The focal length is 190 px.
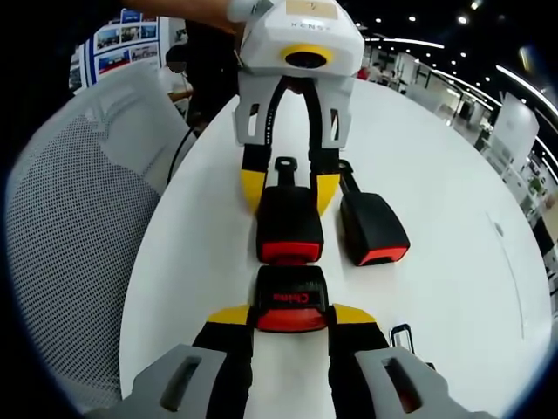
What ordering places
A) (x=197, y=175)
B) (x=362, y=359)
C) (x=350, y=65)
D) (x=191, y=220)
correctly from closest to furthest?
(x=362, y=359), (x=350, y=65), (x=191, y=220), (x=197, y=175)

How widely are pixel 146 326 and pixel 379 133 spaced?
49.8 centimetres

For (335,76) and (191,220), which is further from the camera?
(191,220)

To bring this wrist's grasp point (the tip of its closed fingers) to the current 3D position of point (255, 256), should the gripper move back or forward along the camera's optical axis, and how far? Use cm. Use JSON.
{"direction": "forward", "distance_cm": 2.9}

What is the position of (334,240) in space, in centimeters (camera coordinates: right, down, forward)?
(4.6, 2.2, 16.8)

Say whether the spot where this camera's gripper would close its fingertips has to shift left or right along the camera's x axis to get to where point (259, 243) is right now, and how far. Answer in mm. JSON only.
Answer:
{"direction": "left", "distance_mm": 23}

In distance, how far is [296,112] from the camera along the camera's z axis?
0.38 m

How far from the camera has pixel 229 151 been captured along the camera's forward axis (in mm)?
258

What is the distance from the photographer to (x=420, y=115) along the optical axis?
60.8cm

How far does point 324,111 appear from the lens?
135 millimetres

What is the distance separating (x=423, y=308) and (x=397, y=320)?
3.5cm

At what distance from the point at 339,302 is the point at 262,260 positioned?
0.230 feet

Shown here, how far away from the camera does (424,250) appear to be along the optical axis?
0.16 metres

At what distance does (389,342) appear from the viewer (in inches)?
4.17

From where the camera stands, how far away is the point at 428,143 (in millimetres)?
367

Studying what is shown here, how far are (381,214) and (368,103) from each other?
0.60 m

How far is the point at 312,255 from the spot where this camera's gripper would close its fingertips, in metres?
0.04

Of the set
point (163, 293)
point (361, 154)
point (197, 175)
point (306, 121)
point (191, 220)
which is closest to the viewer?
point (163, 293)

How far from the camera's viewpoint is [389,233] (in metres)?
0.14

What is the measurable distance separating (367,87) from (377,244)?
115.4 centimetres

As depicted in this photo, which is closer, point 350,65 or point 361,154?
point 350,65

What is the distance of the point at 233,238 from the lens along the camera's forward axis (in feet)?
0.54

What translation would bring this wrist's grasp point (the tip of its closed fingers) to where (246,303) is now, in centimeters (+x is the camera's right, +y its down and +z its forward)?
(-3.4, 0.4, 0.3)

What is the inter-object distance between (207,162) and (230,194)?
8.1cm

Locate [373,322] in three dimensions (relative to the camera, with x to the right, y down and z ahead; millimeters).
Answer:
(45, 54, 76)

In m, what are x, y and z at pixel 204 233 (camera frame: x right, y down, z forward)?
(-0.077, 0.016, 0.166)
